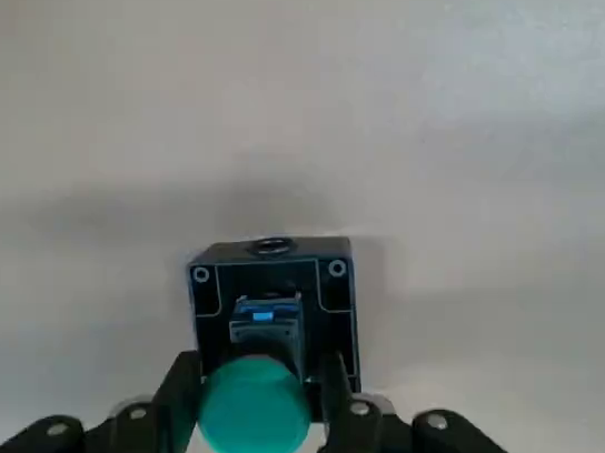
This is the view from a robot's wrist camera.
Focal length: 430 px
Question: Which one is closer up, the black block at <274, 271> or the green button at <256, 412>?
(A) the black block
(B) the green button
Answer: B

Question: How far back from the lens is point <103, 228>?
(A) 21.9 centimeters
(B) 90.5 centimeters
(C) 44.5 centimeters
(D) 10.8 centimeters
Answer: A

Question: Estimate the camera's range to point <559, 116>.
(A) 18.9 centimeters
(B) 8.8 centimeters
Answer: A

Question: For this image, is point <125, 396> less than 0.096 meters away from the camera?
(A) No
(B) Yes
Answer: A

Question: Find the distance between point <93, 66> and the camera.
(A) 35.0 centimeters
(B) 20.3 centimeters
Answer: B

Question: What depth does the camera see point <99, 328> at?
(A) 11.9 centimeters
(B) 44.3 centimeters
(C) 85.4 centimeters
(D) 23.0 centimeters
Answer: D

